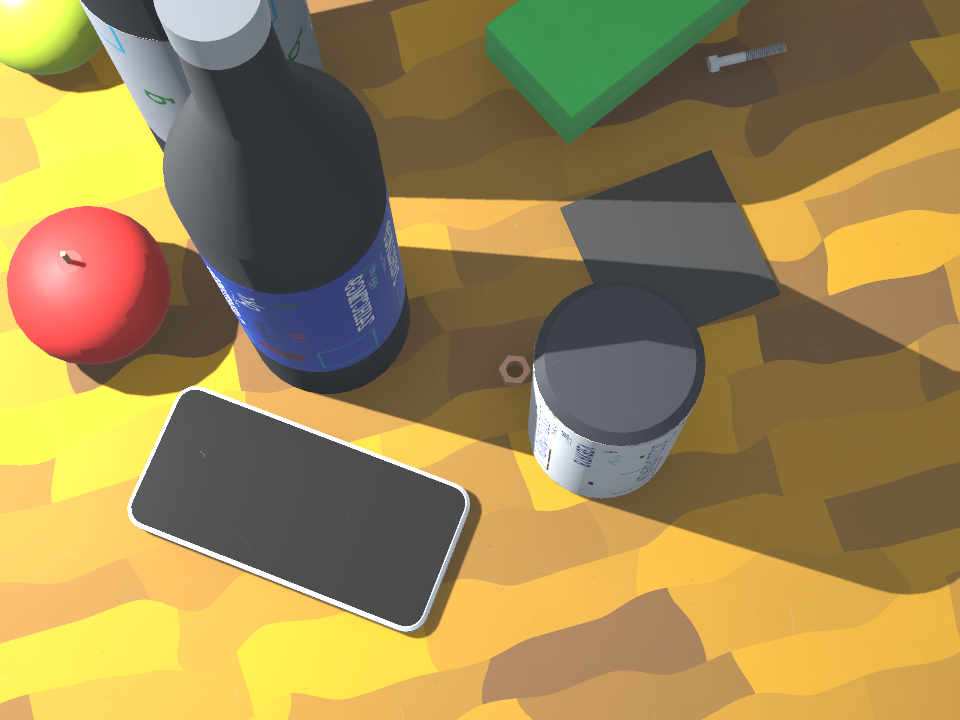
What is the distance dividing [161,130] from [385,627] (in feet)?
0.803

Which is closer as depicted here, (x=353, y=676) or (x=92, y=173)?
(x=353, y=676)

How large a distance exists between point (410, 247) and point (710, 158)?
152 millimetres

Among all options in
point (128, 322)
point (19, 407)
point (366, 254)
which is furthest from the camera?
point (19, 407)

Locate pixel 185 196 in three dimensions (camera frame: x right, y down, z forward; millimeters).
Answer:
(-100, -55, 496)

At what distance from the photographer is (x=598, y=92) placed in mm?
686

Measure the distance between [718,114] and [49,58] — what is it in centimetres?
32.2

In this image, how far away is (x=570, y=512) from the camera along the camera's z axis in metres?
0.666

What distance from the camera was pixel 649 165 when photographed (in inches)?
27.98

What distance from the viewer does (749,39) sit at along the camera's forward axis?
728mm

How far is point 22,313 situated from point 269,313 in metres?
0.141

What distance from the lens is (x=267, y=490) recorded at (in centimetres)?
66.2

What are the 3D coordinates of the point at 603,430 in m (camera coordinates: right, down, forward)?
(0.047, 0.027, 0.551)

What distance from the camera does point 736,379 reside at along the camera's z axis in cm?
68.1

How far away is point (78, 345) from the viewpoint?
0.640m

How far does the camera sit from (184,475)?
2.179ft

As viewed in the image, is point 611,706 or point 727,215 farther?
point 727,215

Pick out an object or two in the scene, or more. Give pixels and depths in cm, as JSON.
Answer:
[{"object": "bottle", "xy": [284, 199], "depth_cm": 48.2}, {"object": "tile", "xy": [675, 239], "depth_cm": 69.7}]
